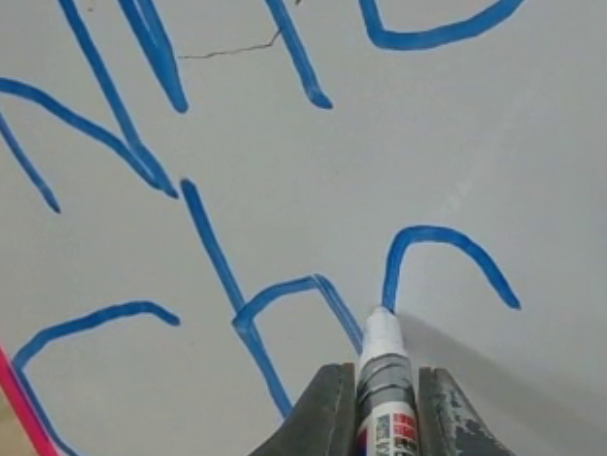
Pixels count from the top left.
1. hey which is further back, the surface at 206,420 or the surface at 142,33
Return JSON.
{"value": "surface at 206,420"}
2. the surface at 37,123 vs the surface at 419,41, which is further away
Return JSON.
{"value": "surface at 37,123"}
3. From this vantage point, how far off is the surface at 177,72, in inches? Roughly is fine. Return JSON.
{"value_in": 7}
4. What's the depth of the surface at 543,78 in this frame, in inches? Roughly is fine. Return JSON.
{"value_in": 6}
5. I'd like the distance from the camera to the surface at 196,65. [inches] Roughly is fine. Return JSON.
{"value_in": 7}
